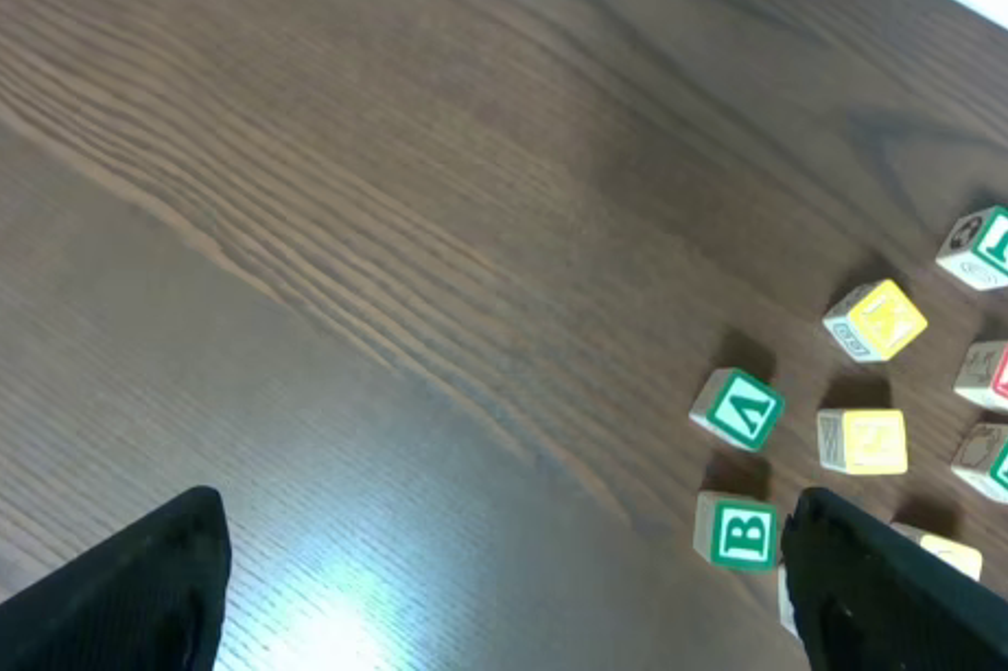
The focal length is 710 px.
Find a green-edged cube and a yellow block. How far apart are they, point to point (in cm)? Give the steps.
Green-edged cube: pixel (737, 409), depth ≈ 34.5 cm
Yellow block: pixel (886, 320), depth ≈ 35.1 cm
Gap in the image plane ≈ 8.8 cm
Depth gap = 35.1 - 34.5 = 0.6 cm
Total distance = sqrt(gap in the image plane^2 + depth gap^2) = sqrt(8.8^2 + 0.6^2) = 8.8 cm
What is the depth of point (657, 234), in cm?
38.8
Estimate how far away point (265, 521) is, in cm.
36.6
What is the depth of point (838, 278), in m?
0.39
